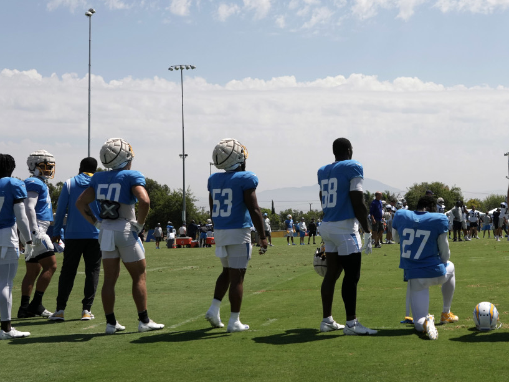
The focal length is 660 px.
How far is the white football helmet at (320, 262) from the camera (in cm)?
824.2
